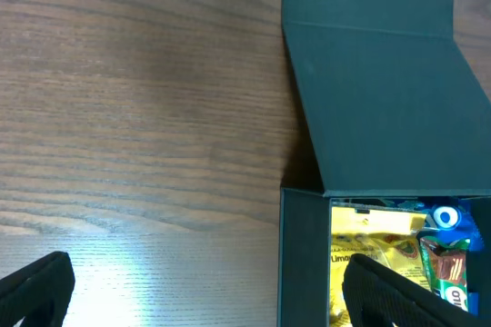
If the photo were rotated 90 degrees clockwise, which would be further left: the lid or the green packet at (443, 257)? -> the green packet
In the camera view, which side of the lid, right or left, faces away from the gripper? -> right
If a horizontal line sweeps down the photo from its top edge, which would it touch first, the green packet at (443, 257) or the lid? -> the lid
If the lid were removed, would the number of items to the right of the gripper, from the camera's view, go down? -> yes
